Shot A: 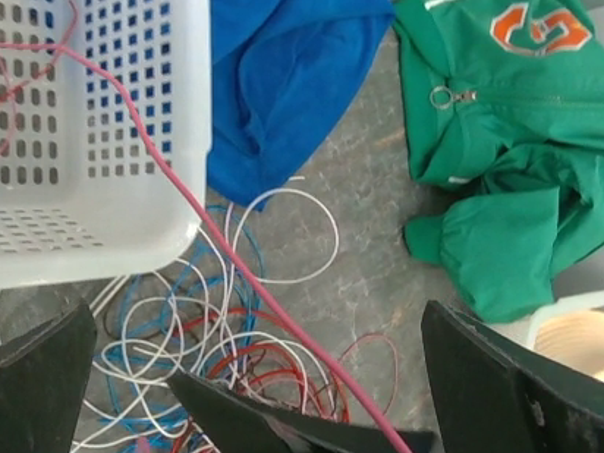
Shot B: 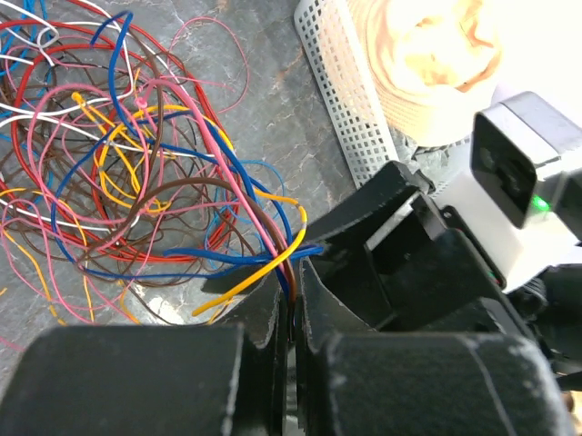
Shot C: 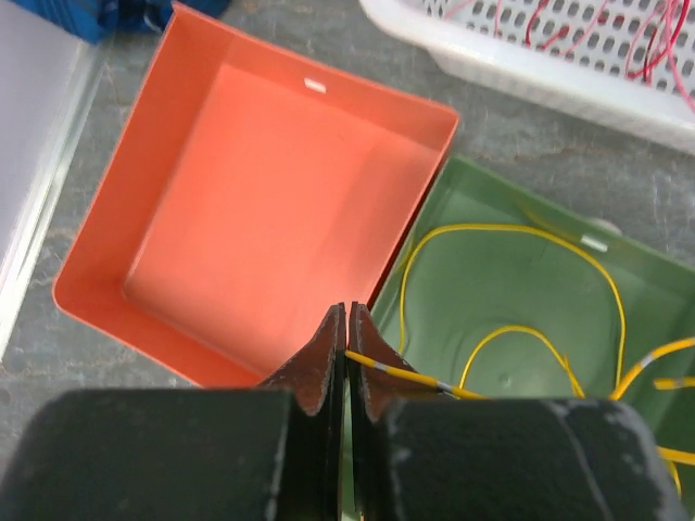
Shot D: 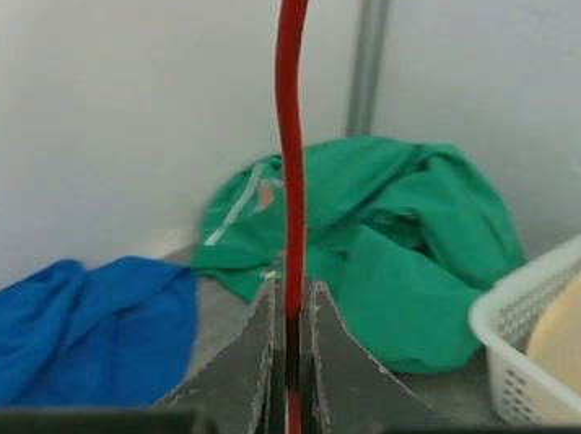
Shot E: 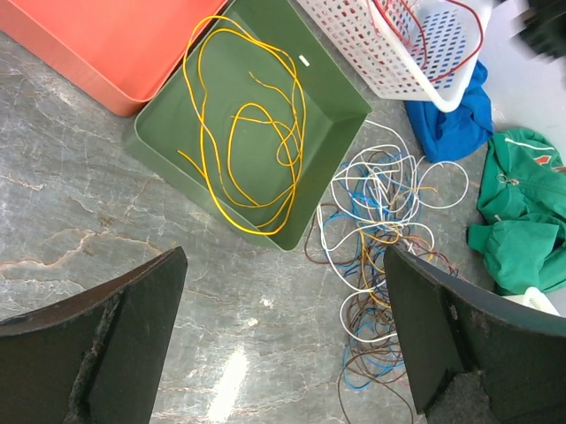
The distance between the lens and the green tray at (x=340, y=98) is 0.402 m.
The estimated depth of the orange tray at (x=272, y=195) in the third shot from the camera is 0.300 m.
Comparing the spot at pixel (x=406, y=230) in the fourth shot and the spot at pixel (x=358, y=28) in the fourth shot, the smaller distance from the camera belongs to the spot at pixel (x=406, y=230) in the fourth shot.
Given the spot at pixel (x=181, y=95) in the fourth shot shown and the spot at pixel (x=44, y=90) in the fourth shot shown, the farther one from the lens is the spot at pixel (x=181, y=95) in the fourth shot shown.
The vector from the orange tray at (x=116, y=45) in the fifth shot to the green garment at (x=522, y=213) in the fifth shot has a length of 0.721 m.
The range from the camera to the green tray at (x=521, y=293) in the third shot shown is 0.268 m.
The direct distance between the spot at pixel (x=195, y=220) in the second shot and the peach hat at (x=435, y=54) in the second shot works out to 0.343 m.
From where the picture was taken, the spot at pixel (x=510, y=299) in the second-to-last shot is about 0.529 m away.
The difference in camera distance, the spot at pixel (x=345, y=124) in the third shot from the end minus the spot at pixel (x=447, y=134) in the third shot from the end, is 0.046 m.
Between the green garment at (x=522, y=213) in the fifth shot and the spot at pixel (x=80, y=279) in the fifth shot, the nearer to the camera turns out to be the spot at pixel (x=80, y=279) in the fifth shot.
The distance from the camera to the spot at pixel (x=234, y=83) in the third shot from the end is 0.304 m.
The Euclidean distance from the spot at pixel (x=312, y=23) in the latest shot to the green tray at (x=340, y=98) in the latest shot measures 0.109 m.
